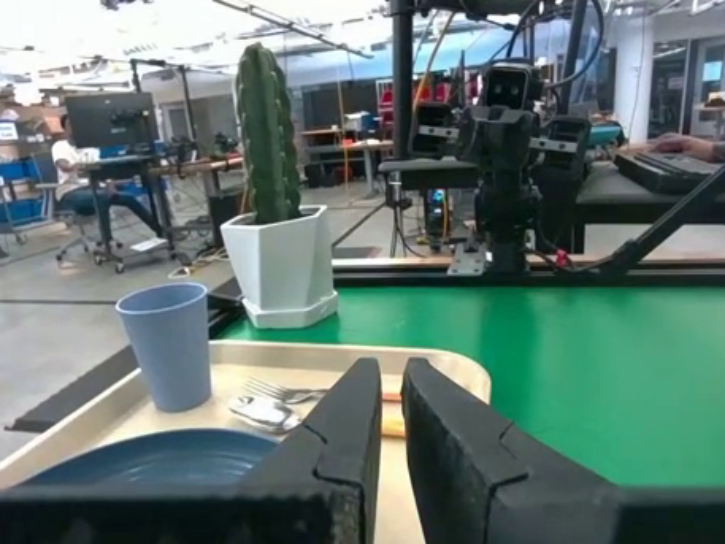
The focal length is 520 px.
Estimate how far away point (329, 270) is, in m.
0.72
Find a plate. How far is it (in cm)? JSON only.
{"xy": [175, 460], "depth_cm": 38.5}
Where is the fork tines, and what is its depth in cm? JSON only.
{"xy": [278, 390], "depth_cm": 47.8}
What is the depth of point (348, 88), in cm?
583.4
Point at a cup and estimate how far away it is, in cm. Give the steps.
Pixel: (170, 344)
Opposite edges: (161, 286), (167, 411)
Size in pixels = √((167 − 161)² + (411 − 286)²) = 125 px
Physical size ≈ 12.3 cm
Depth = focal length × physical size ÷ size in pixels = 520 × 12.3 ÷ 125 = 51.2 cm
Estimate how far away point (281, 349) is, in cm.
54.8
